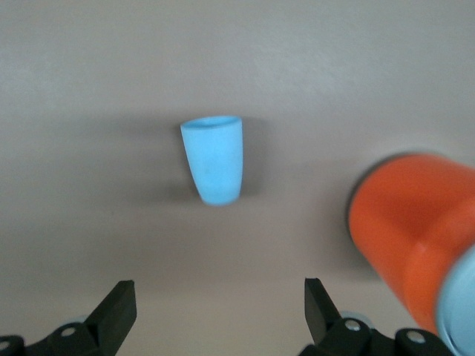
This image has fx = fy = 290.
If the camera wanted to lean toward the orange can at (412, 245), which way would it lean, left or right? right
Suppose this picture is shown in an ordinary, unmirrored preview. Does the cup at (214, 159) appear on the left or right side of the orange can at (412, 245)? left
